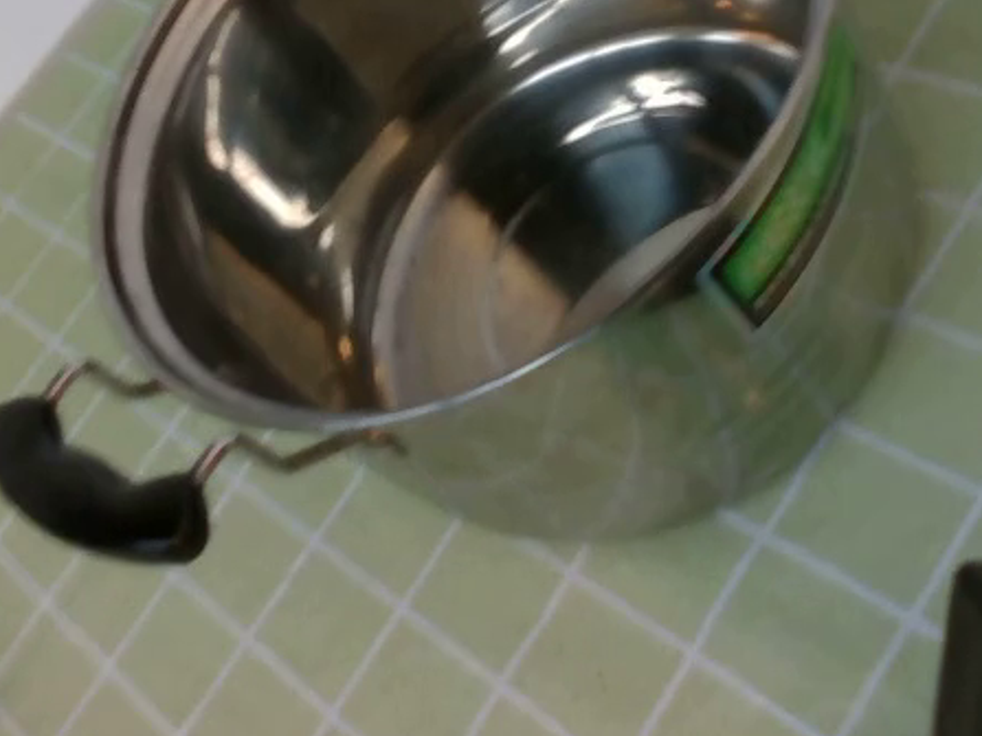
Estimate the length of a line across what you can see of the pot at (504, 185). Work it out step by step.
Real size: about 23.4 cm
Edges: (100, 165), (888, 124)
Apparent size = sqrt((888 - 100)^2 + (165 - 124)^2) = 789 px
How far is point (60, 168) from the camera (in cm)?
62.3
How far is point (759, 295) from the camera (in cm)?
32.2
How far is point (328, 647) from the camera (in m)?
0.438
